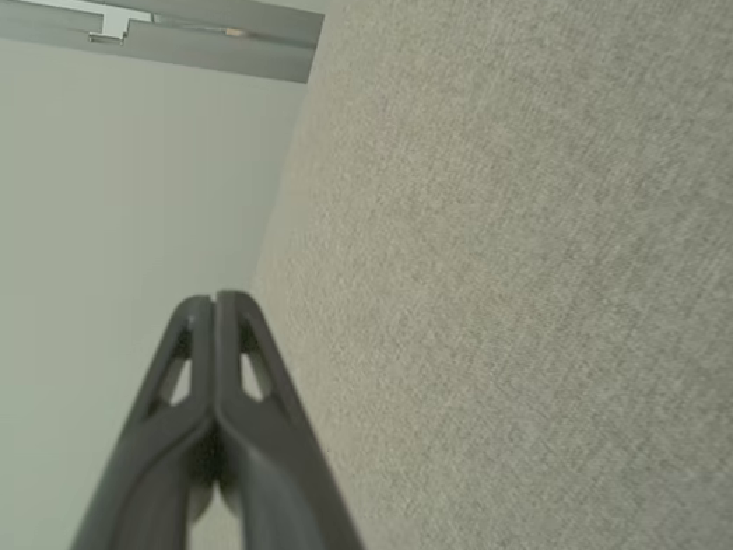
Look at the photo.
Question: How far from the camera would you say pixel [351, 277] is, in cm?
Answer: 34.2 cm

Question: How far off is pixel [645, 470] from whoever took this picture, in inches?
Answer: 7.4 in

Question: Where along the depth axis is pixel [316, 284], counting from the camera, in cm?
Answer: 38.5 cm

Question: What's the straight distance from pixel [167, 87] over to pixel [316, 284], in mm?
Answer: 292 mm

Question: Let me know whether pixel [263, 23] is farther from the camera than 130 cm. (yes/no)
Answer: no

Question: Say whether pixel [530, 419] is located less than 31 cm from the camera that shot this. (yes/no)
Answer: yes

